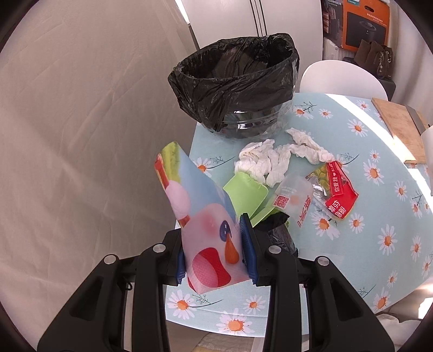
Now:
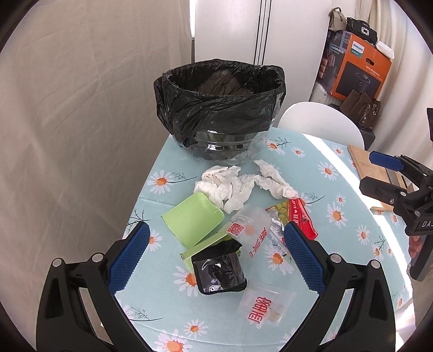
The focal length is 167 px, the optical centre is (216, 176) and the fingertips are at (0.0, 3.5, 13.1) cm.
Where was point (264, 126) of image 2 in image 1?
[288, 95]
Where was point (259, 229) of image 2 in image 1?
[303, 197]
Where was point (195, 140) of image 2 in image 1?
[225, 123]
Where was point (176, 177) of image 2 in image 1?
[214, 161]
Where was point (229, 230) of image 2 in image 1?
[275, 203]
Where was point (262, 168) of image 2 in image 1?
[294, 136]
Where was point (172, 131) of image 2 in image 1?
[199, 119]
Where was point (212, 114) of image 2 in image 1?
[235, 95]
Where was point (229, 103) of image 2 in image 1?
[249, 81]
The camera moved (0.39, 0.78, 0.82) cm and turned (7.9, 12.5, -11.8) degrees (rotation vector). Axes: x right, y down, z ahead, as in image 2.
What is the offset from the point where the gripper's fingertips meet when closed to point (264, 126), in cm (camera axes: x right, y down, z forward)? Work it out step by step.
Match in image 1: (288, 95)
Lens distortion: too large to triangulate
Depth by eye: about 27.6 cm
Right of the camera: about 8.5 cm
Down from the camera: about -8.8 cm
From the fingertips = (right, down, depth) - fingertips = (8.5, -8.8, 27.6) - (0.0, 3.5, 13.1) = (8.5, -12.3, 14.5) cm
Between the fingers? no
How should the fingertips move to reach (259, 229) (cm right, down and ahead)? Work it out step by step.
Match in image 1: (303, 197)
Lens distortion: too large to triangulate
Depth by eye: about 23.0 cm
Right of the camera: about 6.3 cm
Down from the camera: about 7.7 cm
From the fingertips = (right, down, depth) - fingertips = (6.3, 7.7, 23.0) - (0.0, 3.5, 13.1) = (6.3, 4.2, 9.9) cm
Between the fingers? no
